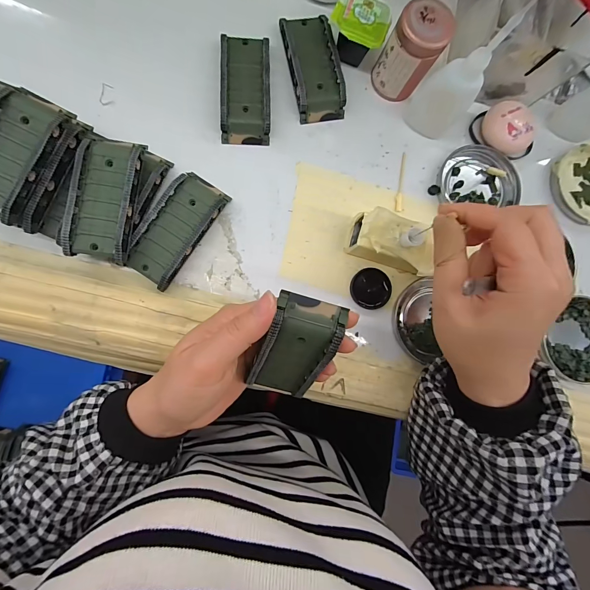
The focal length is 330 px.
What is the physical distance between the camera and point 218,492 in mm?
203

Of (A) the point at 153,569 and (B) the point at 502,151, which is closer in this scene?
(A) the point at 153,569

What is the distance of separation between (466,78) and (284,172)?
6.24 inches

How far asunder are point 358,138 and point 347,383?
22.5 cm

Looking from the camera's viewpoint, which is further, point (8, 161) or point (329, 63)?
point (329, 63)

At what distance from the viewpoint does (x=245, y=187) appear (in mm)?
287

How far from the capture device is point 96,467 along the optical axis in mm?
213

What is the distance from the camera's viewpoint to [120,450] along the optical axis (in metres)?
0.223

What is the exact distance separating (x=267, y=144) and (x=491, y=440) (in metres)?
0.286

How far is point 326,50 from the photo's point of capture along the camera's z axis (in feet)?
0.971

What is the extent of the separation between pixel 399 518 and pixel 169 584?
0.421m

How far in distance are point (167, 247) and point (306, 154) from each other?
0.150 metres

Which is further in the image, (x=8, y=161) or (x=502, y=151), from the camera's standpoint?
(x=502, y=151)

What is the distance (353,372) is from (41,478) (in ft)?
0.810

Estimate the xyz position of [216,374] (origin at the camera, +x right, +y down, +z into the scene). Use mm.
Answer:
(-46, 46, 190)

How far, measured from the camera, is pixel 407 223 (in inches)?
10.68

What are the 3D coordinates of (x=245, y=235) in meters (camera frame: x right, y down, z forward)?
(-0.044, -0.053, 0.284)

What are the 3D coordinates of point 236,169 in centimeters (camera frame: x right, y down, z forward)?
(-5.3, -11.3, 28.8)

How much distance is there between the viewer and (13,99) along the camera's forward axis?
0.733ft

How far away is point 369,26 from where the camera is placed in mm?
276

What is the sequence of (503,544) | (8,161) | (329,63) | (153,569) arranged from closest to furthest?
1. (153,569)
2. (8,161)
3. (503,544)
4. (329,63)

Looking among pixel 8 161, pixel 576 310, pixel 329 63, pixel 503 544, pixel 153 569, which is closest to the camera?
pixel 153 569

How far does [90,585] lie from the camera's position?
0.150 m
